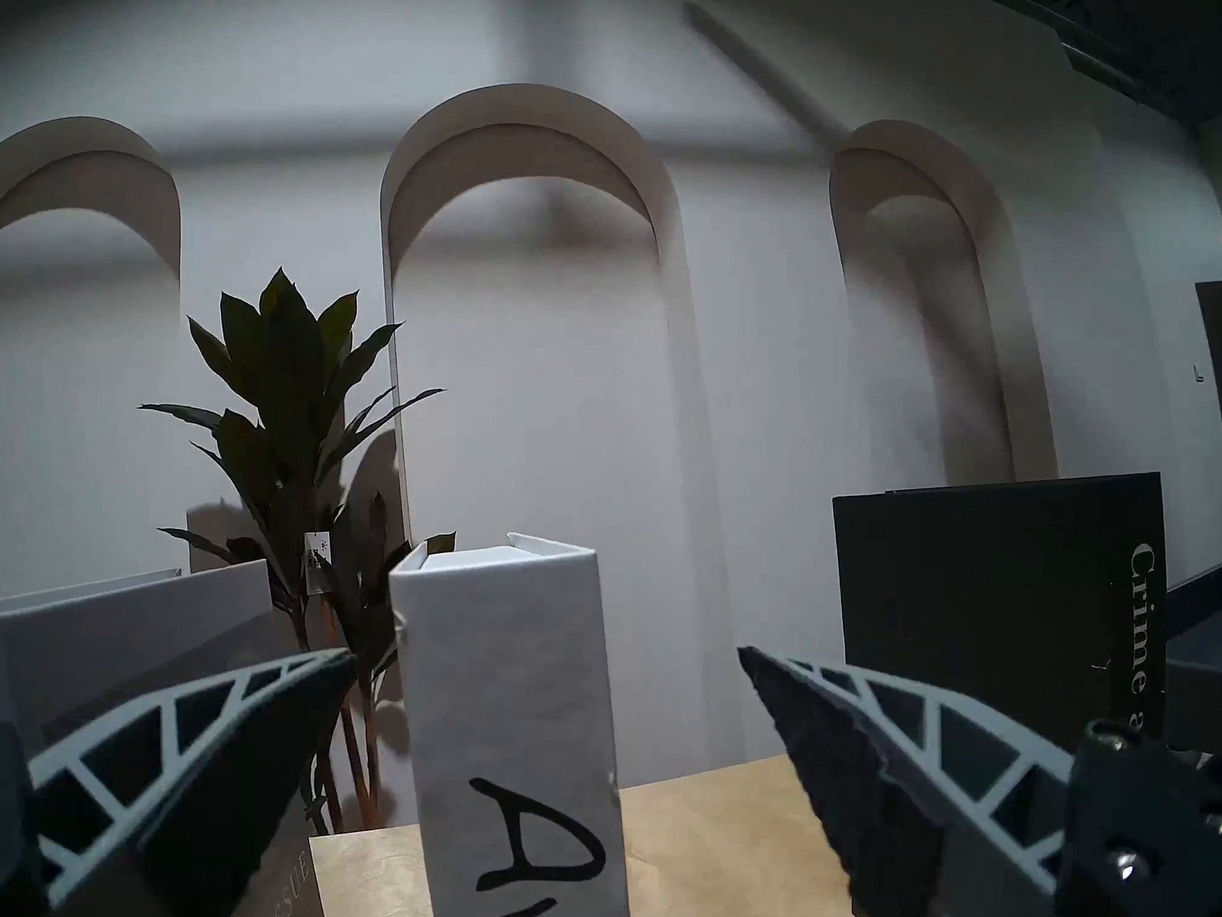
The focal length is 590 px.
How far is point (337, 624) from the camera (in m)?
1.264
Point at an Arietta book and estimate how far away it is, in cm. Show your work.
Position in the image: (528, 736)
Endpoints: (420, 832), (622, 813)
Apparent span = sqrt((622 - 420)**2 + (832 - 813)**2) = 203 px
True span ~ 3.9 cm
Depth = focal length * true span / apparent span = 590 * 3.9 / 203 = 11.3 cm
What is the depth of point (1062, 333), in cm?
182.5
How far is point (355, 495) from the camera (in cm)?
136.3
